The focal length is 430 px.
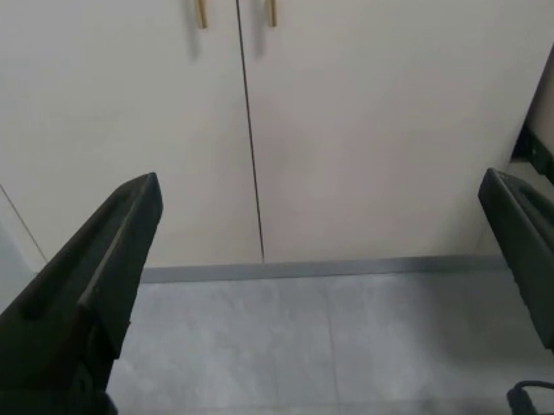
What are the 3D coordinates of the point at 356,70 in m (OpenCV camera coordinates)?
(0.109, -0.188, 0.581)

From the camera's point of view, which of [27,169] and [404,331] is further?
[404,331]

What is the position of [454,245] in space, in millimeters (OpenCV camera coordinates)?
(356, 76, 849)

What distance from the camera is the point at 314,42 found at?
1.814ft

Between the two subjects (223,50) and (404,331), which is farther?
(404,331)

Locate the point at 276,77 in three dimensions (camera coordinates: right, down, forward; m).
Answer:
(0.000, -0.179, 0.585)

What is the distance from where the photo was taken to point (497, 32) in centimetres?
55.0

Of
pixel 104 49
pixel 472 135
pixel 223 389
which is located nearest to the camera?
pixel 104 49

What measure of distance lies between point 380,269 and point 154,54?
2.144 feet

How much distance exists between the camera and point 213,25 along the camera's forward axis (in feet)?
1.752

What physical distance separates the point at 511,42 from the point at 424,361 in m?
0.586

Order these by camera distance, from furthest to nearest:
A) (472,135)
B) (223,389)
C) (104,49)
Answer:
(223,389) > (472,135) > (104,49)

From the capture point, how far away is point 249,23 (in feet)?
1.750

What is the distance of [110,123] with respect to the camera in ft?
2.035

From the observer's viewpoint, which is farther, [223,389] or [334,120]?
[223,389]

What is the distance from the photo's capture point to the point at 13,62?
0.550 m

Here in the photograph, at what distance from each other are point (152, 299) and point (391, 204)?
21.72 inches

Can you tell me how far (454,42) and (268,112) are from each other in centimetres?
26.8

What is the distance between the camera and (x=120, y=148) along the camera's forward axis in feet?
2.139

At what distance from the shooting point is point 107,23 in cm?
52.4

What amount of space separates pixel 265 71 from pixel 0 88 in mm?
351

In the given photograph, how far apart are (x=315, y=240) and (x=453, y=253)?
29.0 centimetres

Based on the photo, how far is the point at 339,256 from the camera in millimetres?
863
